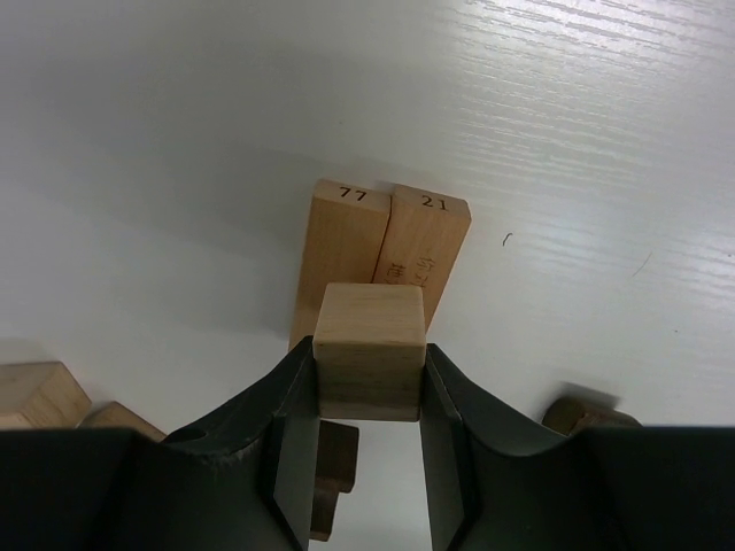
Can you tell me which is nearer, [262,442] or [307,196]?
[262,442]

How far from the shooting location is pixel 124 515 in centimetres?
3.7

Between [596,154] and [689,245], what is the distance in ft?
0.17

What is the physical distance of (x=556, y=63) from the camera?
0.409ft

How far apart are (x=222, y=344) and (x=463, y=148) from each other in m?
0.13

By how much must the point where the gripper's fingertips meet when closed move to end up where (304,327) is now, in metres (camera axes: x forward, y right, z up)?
(0.018, -0.023, 0.004)

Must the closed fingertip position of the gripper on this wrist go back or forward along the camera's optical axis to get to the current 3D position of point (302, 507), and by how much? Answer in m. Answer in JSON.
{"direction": "back", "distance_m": 0.046}

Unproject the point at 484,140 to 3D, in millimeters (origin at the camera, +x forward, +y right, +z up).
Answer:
(138, 33, 43)

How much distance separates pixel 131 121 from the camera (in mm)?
139

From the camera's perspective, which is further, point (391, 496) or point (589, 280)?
point (391, 496)

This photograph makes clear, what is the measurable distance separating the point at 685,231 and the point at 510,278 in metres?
0.06

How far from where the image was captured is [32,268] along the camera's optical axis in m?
0.17

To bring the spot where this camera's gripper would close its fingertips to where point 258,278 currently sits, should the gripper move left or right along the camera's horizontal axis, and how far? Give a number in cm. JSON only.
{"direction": "left", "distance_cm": 4.2}

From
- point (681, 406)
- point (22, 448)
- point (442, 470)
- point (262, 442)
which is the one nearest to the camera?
point (22, 448)

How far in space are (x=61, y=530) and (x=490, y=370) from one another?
0.18m

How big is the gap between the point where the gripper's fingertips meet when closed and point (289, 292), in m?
0.04

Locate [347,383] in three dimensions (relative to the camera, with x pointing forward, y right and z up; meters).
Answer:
(0.126, -0.008, -0.029)

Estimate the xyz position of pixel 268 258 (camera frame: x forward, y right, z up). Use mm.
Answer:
(167, -40, 8)

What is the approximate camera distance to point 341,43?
0.407 feet

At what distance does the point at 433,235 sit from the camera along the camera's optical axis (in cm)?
14.2

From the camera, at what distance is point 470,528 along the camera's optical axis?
7.0cm

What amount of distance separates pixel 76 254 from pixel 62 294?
24 mm

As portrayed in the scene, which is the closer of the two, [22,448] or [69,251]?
[22,448]

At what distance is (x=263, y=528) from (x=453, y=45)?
12.2 centimetres

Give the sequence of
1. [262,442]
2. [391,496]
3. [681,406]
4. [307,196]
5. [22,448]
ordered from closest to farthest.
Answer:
1. [22,448]
2. [262,442]
3. [307,196]
4. [681,406]
5. [391,496]

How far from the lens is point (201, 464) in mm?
45

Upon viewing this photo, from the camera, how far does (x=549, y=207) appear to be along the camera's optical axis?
150 millimetres
